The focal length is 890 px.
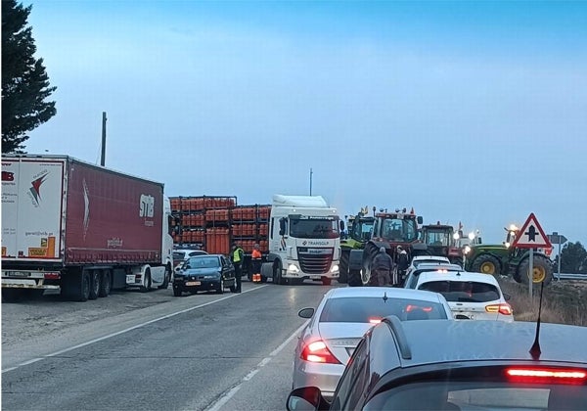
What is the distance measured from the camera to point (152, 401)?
10383 mm

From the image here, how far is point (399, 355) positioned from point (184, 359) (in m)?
10.8

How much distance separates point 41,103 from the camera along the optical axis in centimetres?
3866

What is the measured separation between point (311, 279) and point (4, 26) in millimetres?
16298

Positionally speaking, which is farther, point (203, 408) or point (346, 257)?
point (346, 257)

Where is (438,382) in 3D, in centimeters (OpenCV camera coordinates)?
(55, 67, 338)

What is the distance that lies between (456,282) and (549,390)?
1091 cm

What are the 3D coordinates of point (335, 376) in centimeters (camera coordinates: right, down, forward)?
(40, 164, 853)

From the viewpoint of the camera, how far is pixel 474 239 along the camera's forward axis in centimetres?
4469

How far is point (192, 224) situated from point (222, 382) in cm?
3478

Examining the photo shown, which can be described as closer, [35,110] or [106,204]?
[106,204]

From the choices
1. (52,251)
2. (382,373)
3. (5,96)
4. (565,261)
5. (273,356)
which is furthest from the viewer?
(565,261)

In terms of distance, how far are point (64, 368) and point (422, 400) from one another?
1069 cm

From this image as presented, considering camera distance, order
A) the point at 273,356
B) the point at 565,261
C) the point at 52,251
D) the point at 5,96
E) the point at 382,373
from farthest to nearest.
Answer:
the point at 565,261
the point at 5,96
the point at 52,251
the point at 273,356
the point at 382,373

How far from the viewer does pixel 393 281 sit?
2669cm

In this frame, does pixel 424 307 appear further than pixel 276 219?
No

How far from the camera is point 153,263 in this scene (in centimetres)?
3362

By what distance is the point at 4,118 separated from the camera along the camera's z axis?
35875 millimetres

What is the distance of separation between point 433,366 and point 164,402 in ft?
24.1

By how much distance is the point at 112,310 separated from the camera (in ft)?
82.7

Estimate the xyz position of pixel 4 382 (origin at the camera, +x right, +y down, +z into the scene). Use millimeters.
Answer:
(-3873, 2366, 11930)

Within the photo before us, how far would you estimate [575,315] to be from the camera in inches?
733

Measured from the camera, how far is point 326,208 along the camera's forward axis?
3866 cm
